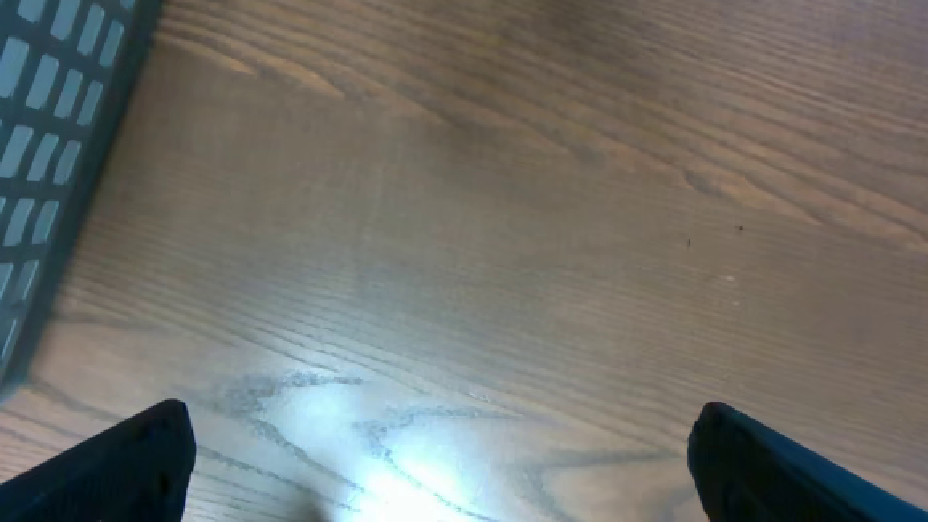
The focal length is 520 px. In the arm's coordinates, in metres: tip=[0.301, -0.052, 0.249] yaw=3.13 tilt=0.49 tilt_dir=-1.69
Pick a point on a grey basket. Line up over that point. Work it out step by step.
Grey basket: pixel (39, 21)
Going straight down, the gripper lands at: (416, 305)
Gap right in the image ~ -0.178 m
Gap up in the image ~ 0.139 m
Image right, in the arm's axes = (cos(yaw), sin(yaw)) = (cos(3.13), sin(3.13)) = (-1.000, 0.012)
Image up, in the arm's axes = (-sin(yaw), cos(yaw)) = (-0.012, -1.000)
Move = gap right * image right + gap up * image up = -0.178 * (-1.000, 0.012) + 0.139 * (-0.012, -1.000) = (0.176, -0.141) m
New position = tip + move = (0.301, -0.052) + (0.176, -0.141) = (0.477, -0.193) m
Length of the move = sqrt(0.176**2 + (-0.141)**2) = 0.226 m
Already lined up (within 0.02 m)? 0.226 >= 0.02, so no
